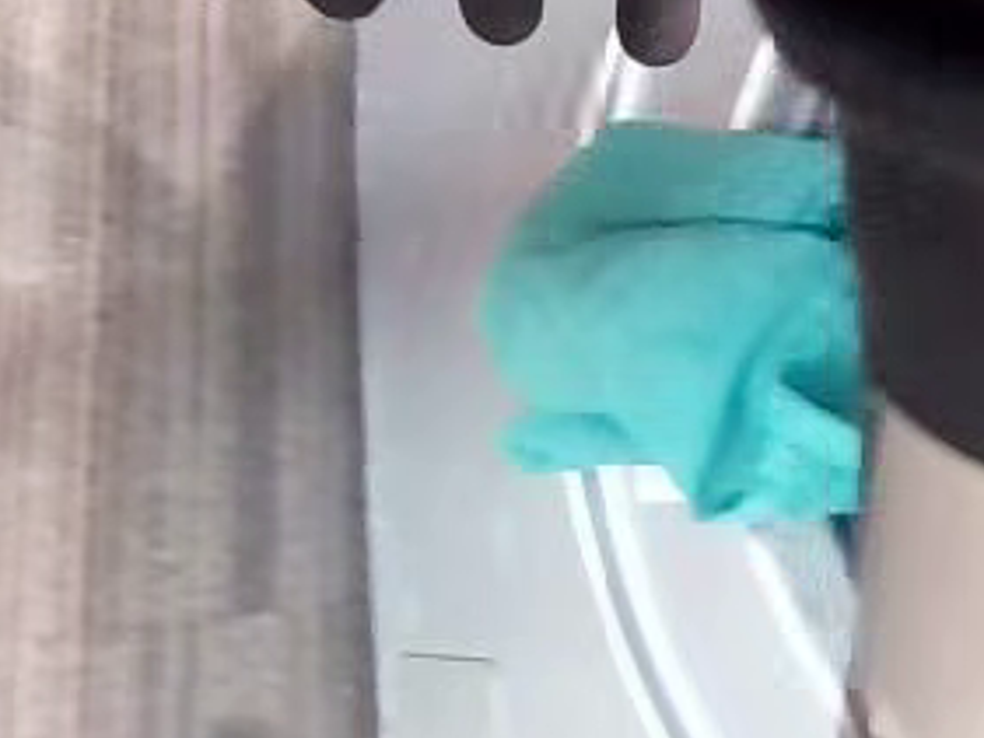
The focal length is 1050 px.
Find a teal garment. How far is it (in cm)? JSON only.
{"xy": [670, 292], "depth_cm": 34.2}
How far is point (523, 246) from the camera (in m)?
0.400
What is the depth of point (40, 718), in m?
0.423
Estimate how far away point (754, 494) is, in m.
0.332
